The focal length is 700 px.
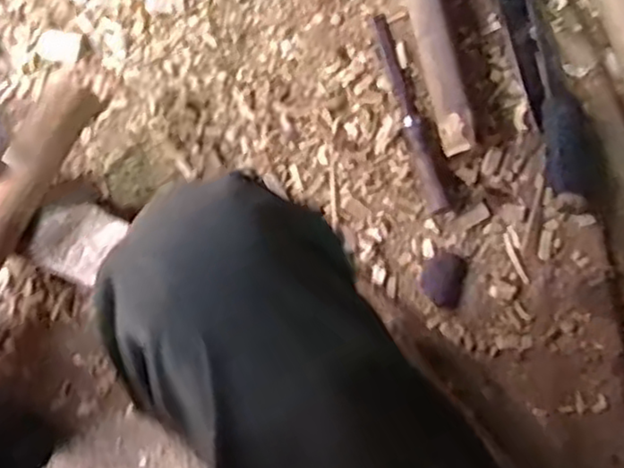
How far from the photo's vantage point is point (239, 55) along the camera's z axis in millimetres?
767

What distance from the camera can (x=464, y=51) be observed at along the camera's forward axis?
0.798 metres

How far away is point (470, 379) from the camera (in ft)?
2.389

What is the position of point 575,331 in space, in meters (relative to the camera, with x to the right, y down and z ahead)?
(0.264, 0.096, 0.758)

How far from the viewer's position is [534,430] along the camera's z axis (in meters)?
0.726

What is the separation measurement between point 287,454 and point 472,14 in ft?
1.977

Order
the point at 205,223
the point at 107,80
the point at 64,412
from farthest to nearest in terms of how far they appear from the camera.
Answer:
the point at 107,80, the point at 64,412, the point at 205,223

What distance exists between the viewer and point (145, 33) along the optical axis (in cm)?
75.3

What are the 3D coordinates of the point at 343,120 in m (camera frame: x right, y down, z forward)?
(0.033, -0.126, 0.770)

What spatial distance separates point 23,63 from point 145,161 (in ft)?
0.567

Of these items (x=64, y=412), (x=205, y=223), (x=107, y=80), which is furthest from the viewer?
(x=107, y=80)

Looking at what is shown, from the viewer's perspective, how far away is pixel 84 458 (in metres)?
0.670

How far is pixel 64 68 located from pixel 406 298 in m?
0.439

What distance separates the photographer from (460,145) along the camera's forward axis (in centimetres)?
74.1

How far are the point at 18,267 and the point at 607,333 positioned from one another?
60.1 centimetres

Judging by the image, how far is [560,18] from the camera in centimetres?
83.7

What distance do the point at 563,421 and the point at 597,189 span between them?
0.809 feet

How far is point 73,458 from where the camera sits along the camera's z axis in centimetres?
66.8

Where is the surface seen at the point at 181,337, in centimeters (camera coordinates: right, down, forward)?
(-6.2, 4.9, 33.2)

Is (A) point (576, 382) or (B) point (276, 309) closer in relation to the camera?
(B) point (276, 309)

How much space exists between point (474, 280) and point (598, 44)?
1.016 ft

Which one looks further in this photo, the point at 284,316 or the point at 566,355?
the point at 566,355

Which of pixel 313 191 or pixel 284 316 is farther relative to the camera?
pixel 313 191
